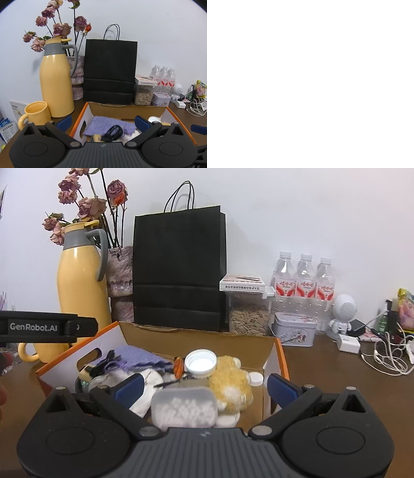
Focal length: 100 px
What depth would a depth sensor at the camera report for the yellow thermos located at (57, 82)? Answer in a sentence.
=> It's roughly 0.321 m from the lens.
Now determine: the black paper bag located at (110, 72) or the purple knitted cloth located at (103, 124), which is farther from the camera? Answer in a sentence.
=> It would be the black paper bag.
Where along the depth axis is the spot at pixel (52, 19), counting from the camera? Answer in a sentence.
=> The camera is 0.438 m from the spot at pixel (52, 19).
